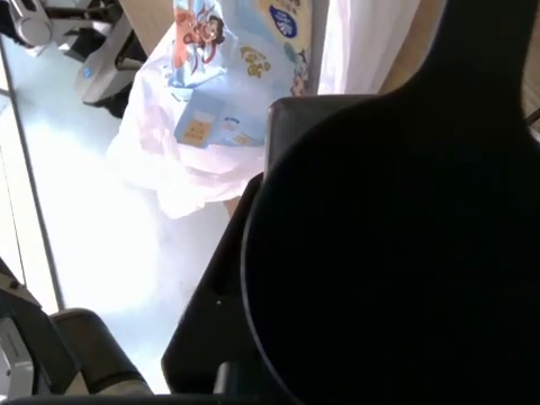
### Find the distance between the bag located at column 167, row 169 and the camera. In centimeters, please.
23.3 cm.

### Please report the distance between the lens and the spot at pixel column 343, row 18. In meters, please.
0.210 m.

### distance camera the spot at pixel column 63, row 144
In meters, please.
2.095 m.

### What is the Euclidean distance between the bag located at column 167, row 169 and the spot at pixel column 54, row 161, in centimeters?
220.7 cm.

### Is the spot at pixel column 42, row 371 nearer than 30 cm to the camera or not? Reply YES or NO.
NO.

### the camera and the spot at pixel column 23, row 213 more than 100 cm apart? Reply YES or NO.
YES.

